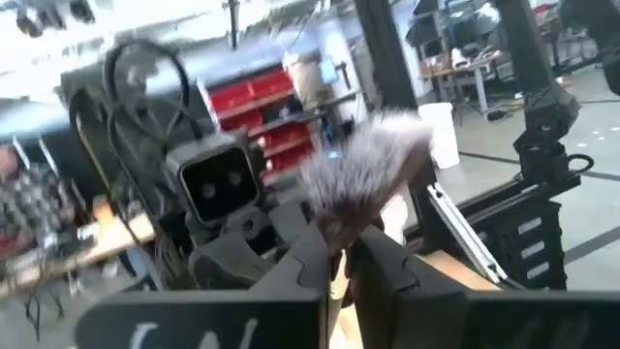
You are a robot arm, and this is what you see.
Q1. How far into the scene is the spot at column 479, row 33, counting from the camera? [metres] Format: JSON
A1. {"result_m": 4.107}

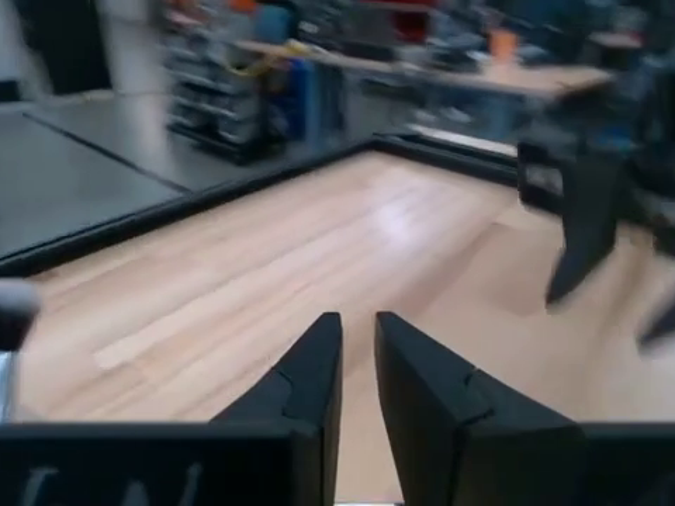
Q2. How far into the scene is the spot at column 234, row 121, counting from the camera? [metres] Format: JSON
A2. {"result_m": 2.950}

